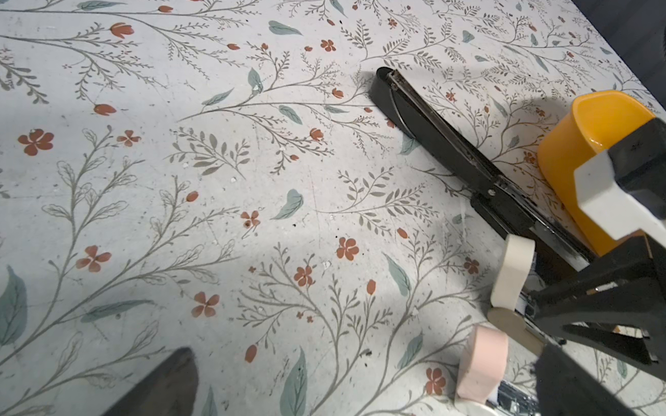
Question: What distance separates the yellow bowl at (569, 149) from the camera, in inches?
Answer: 11.9 inches

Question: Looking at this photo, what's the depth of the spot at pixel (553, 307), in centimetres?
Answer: 22.6 centimetres

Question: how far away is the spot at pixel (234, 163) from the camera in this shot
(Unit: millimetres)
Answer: 250 millimetres

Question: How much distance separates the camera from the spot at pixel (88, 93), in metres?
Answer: 0.240 metres

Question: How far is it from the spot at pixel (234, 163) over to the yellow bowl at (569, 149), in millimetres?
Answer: 299 millimetres

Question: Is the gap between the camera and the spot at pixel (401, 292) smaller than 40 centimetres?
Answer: Yes

